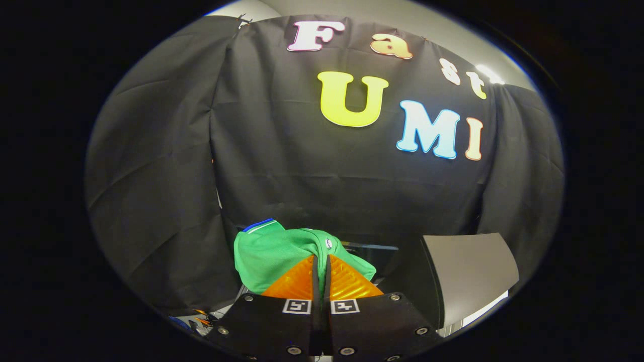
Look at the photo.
Is the camera closer to the spot at (438,254) than to the spot at (460,131)? Answer: yes
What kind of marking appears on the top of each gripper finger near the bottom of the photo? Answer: A black-and-white square fiducial marker
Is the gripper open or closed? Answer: The gripper appears to be closed or nearly closed, with its two fingers close together.
Say whether the black cloth wall seen at (322,181) is located less than 50 centimeters from the camera that shot this. Answer: no
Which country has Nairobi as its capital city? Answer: Nairobi is the capital city of Kenya.
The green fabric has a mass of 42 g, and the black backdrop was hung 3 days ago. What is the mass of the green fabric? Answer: The mass of the green fabric is 42 g.
Need depth of the spot at (215,88) from the camera. Answer in centimeters. Roughly is fine. Use a full sentence. Answer: Seen from the camera, the spot at (215,88) lies at a depth of 44 centimeters.
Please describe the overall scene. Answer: A fisheye view shows a two-fingered gripper with orange inner parts in front of a bundle of green fabric. Behind it hangs a black cloth backdrop bearing colourful letters that spell "Fast UMI". A grey panel stands at an angle on the right.
